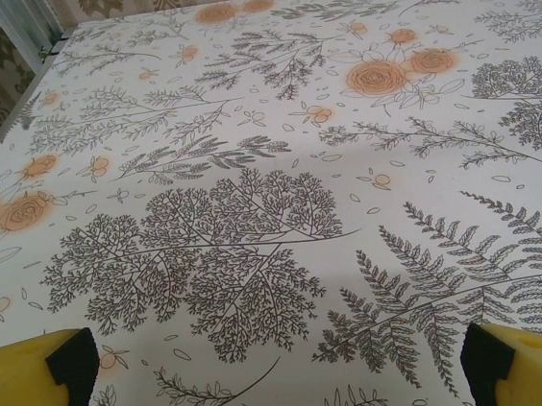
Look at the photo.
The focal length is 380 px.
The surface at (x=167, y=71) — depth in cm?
About 30.3 centimeters.
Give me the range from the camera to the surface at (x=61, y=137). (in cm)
About 26.9 centimeters.
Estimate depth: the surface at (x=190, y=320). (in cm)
About 16.8 centimeters.
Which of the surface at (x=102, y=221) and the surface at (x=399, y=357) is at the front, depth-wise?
The surface at (x=399, y=357).
